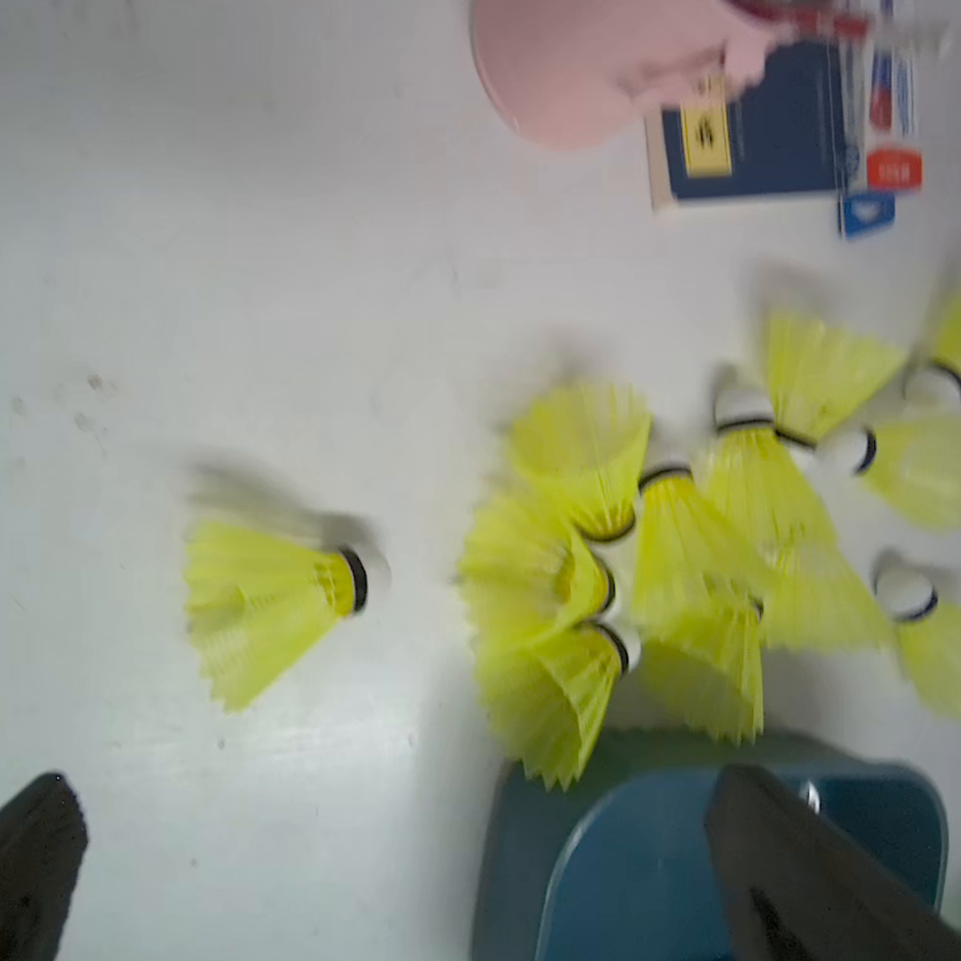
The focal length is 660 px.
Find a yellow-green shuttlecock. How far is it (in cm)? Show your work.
Position in the image: (918, 459)
Edges: (884, 500), (942, 413)
Size in the image = √((942 - 884)² + (500 - 413)²) = 105 px
Actual size ≈ 5.5 cm
Distance from the camera = focal length · actual size / size in the image = 660 · 5.5 / 105 = 34.6 cm
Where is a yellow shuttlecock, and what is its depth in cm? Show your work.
Position in the image: (580, 434)
Edges: (565, 515), (588, 382)
Size in the image = √((588 - 565)² + (515 - 382)²) = 135 px
Actual size ≈ 6.2 cm
Distance from the camera = focal length · actual size / size in the image = 660 · 6.2 / 135 = 30.3 cm
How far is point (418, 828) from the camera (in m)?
0.304
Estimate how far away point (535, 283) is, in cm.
30.9
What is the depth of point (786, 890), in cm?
8.1
